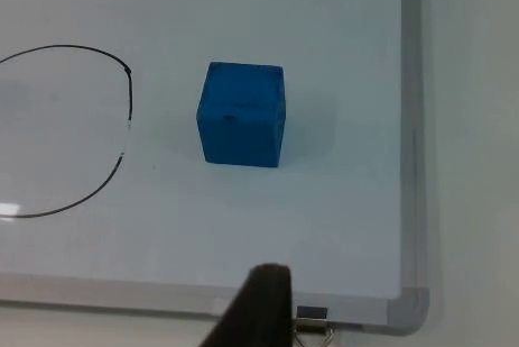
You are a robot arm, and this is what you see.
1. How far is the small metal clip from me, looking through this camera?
The small metal clip sits about 39.2cm away.
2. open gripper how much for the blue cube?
Maybe 5.8cm.
